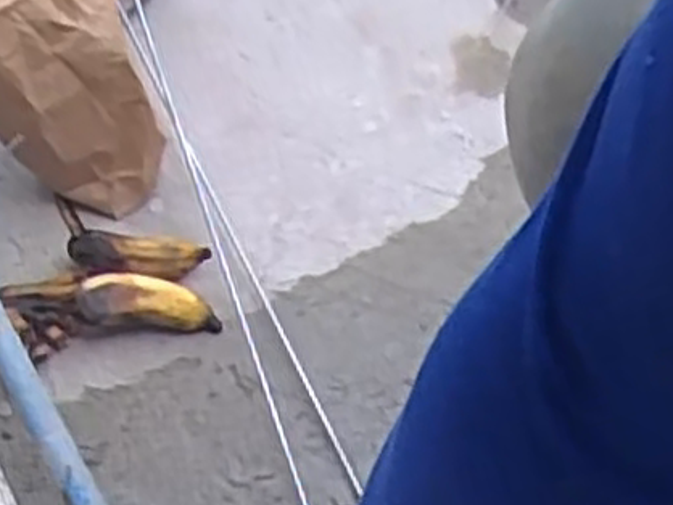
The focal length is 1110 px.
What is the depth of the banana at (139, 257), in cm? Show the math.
Edge pixels: (66, 245), (211, 257)
Actual span ≈ 10.4 cm
Apparent span = √((211 − 66)² + (257 − 245)²) = 145 px
Distance = focal length × actual span / apparent span = 1110 × 10.4 / 145 = 79.6 cm
